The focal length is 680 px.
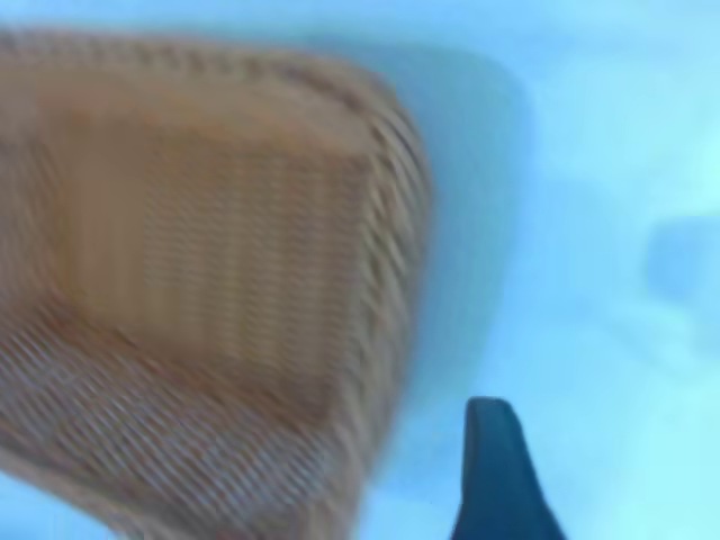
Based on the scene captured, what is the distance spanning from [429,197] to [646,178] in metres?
0.080

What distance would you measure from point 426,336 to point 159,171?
5.91 inches

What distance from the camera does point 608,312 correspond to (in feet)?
0.820

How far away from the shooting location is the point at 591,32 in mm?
231

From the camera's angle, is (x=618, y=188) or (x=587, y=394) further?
(x=587, y=394)

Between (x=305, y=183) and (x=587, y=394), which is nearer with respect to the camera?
(x=587, y=394)

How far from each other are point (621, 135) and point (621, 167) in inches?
0.42

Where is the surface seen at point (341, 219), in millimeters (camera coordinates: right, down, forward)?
(-5, -23, 286)

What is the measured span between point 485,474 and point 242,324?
23.9cm

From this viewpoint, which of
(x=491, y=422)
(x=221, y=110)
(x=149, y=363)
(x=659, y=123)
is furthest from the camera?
(x=149, y=363)

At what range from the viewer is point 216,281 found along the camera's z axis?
1.072ft

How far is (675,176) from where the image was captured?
0.228 meters

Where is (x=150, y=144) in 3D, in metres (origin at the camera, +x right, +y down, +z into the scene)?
(-0.096, -0.062, 0.326)

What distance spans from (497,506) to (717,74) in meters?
0.182

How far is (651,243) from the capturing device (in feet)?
0.777

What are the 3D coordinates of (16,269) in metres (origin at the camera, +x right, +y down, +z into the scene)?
(-0.176, -0.003, 0.360)

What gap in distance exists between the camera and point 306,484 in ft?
0.927

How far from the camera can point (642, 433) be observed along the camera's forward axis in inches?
10.02

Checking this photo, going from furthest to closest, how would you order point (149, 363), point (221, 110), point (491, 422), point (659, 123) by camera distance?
1. point (149, 363)
2. point (221, 110)
3. point (659, 123)
4. point (491, 422)

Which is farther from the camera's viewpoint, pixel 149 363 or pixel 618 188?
pixel 149 363

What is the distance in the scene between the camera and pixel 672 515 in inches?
10.09

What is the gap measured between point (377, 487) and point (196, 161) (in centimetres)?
17.4

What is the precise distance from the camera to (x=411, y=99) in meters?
0.268
